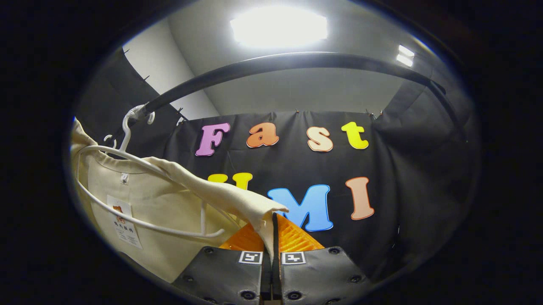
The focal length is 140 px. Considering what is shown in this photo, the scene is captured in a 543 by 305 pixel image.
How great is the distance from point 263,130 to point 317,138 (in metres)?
0.396

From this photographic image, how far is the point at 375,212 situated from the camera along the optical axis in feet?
1.720

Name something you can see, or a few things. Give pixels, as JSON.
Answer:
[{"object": "white label", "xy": [125, 226]}, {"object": "shirt", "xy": [148, 207]}, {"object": "hanger", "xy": [125, 127]}, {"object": "rail", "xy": [297, 61]}]

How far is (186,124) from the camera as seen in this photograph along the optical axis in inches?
44.55

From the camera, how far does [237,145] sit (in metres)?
0.931

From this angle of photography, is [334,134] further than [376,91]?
No

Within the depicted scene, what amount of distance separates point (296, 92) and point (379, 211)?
2271mm

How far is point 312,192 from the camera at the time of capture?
670mm

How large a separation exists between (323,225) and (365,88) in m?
2.507

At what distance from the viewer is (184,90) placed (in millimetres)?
98

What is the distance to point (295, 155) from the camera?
2.704 ft

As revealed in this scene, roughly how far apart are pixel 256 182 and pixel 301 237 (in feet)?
2.211

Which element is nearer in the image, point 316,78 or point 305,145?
point 305,145

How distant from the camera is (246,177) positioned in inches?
30.43

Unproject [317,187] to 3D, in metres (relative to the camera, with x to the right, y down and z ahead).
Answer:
(0.241, 0.193, 0.682)

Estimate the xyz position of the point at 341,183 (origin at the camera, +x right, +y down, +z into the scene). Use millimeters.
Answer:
(377, 177, 669)

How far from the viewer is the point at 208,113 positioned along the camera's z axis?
2.323 metres

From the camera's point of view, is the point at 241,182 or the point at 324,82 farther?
the point at 324,82
